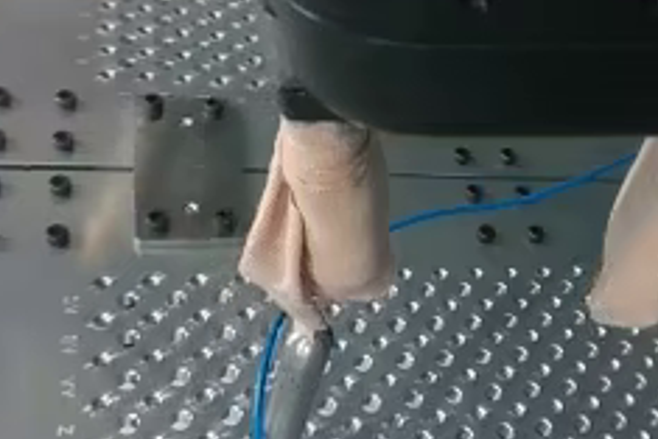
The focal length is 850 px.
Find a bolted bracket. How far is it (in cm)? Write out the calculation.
Location: (186, 180)
Endpoints: (135, 173), (239, 173)
Size in the image = 239 - 135 = 104 px
True size ~ 5.0 cm
Distance from the camera = focal length * true size / size in the image = 850 * 5.0 / 104 = 40.9 cm
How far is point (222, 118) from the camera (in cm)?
46.1
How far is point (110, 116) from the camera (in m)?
0.444
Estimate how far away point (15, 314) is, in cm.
35.9
